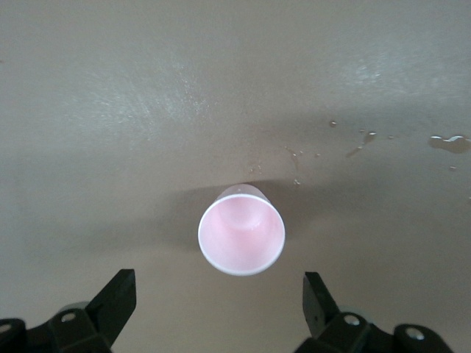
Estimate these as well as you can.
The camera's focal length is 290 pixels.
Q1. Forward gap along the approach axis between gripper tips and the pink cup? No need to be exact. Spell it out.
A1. one hundred seventy-two millimetres

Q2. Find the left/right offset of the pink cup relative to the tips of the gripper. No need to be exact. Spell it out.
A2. fourteen millimetres to the right

